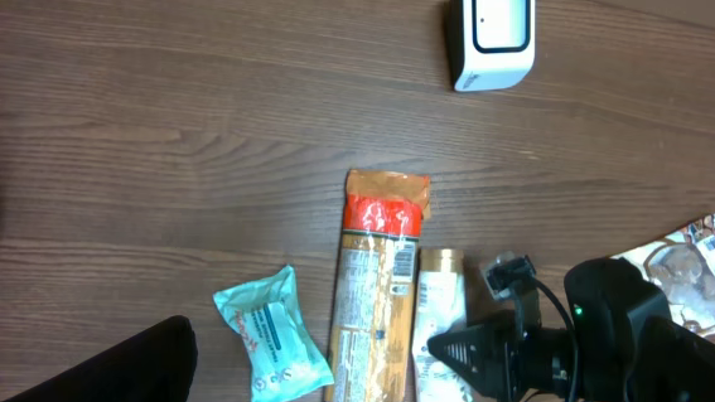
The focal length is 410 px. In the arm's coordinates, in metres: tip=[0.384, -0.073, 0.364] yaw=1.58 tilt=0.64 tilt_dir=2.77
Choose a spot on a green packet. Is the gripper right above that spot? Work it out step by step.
Green packet: pixel (259, 306)
Where the gripper would land: (315, 267)
Offset right in the image ≈ -0.056 m
Offset up in the image ≈ -0.038 m
Image right, in the arm's axes = (cos(yaw), sin(yaw)) = (cos(1.58), sin(1.58)) = (-0.009, 1.000)
Image up, in the arm's axes = (-sin(yaw), cos(yaw)) = (-1.000, -0.009)
Move = offset right * image right + offset up * image up = -0.056 * (-0.009, 1.000) + (-0.038) * (-1.000, -0.009) = (0.039, -0.056) m
Target = tip + move = (0.384, -0.073) + (0.039, -0.056) = (0.423, -0.129) m
Distance to move = sqrt(0.039^2 + (-0.056)^2) = 0.068 m
Lined up (within 0.02 m)? 0.068 >= 0.02, so no
